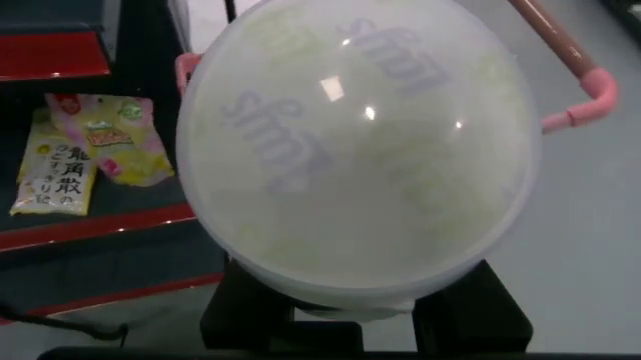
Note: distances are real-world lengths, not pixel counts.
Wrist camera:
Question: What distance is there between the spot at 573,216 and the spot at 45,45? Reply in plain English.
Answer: The distance of the spot at 573,216 from the spot at 45,45 is about 190.0 cm.

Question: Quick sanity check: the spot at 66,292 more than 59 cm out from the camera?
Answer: yes

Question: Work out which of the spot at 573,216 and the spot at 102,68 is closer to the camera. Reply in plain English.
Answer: Depth-wise, of the spot at 573,216 and the spot at 102,68, the nearer is the spot at 102,68.

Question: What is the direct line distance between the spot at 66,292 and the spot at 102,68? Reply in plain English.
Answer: The distance of the spot at 66,292 from the spot at 102,68 is about 90.1 cm.

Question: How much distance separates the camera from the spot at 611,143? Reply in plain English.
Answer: From the lens, the spot at 611,143 is about 175.1 cm away.

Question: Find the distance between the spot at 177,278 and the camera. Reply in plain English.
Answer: The z-distance from the camera to the spot at 177,278 is 100.0 cm.

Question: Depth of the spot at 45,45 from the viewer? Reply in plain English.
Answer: The range from the camera to the spot at 45,45 is 31.8 cm.

